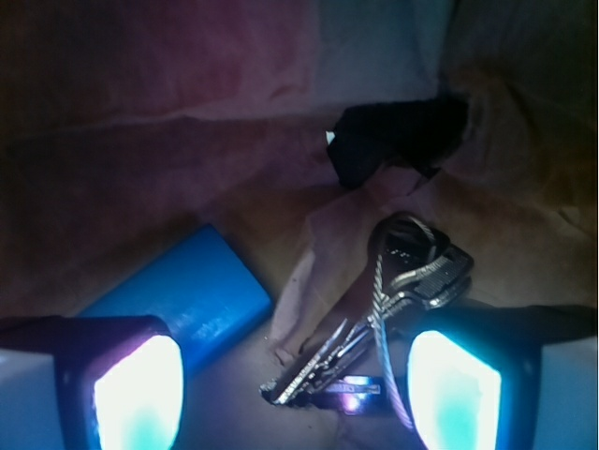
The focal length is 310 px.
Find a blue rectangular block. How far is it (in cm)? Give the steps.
Pixel: (198, 286)
Edges: (146, 266), (211, 357)
Size in pixels = sqrt((211 - 146)**2 + (357 - 266)**2) = 112 px
Real size ~ 2.9 cm
Depth = focal length * real size / size in pixels = 310 * 2.9 / 112 = 8.0 cm
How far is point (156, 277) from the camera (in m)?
0.080
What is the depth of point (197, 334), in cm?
7.3
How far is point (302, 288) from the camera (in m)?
0.085
